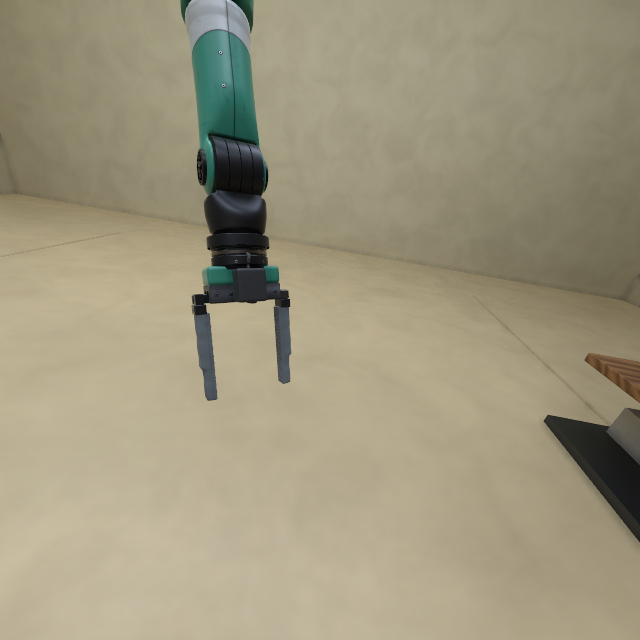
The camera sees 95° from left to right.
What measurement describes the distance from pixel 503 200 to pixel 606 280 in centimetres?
177.8

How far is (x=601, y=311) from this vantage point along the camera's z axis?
10.396 feet

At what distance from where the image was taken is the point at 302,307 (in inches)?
81.19

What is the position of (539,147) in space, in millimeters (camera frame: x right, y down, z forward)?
(2462, -1935, 3243)

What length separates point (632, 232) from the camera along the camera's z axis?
3487mm

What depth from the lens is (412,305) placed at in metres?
2.440

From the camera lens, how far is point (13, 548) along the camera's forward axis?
0.643 metres

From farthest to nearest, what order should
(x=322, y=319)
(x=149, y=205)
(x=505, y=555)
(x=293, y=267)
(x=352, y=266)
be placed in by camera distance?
(x=149, y=205), (x=352, y=266), (x=293, y=267), (x=322, y=319), (x=505, y=555)

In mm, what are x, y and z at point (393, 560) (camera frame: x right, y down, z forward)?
(186, 609, 732)

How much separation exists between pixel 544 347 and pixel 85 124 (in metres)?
5.548

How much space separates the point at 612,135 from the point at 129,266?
196.61 inches

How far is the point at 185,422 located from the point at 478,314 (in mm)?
2385

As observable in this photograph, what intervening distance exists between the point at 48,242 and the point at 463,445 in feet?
11.189

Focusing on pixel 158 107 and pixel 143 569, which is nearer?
pixel 143 569

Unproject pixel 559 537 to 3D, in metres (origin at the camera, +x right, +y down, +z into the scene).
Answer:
(0.703, 0.638, 0.849)

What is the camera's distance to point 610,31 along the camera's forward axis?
9.184 feet

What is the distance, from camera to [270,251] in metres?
3.364

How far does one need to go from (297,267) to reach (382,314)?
1.154 m

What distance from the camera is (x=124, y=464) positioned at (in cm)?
85.0

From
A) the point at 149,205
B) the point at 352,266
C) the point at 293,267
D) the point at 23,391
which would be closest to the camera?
the point at 23,391

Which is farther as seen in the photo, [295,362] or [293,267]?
[293,267]

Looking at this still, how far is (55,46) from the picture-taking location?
336.2 cm

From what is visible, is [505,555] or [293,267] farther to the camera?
[293,267]
